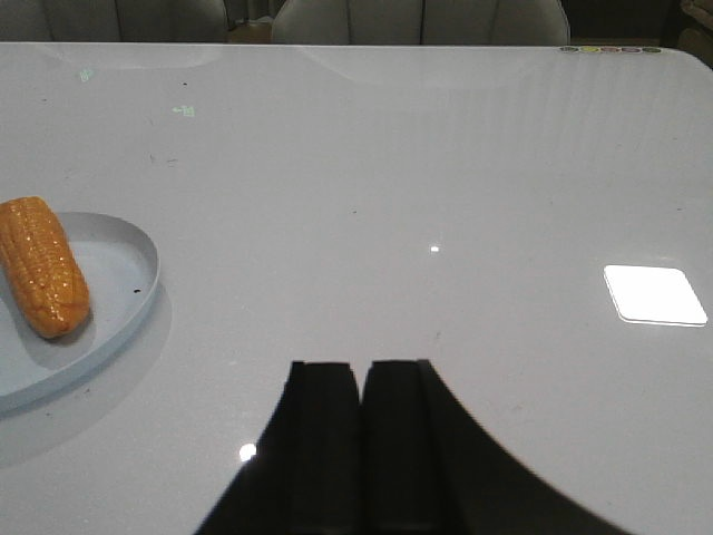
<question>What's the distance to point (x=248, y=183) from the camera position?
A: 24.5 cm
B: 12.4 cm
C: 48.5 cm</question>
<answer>C: 48.5 cm</answer>
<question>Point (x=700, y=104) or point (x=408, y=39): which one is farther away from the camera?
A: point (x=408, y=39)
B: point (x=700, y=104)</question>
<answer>A: point (x=408, y=39)</answer>
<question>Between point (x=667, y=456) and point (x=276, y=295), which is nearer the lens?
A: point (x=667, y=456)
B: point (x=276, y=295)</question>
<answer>A: point (x=667, y=456)</answer>
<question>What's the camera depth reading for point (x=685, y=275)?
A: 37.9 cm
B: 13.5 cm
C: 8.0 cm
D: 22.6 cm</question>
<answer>A: 37.9 cm</answer>
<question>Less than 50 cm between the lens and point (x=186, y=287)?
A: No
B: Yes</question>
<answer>B: Yes</answer>
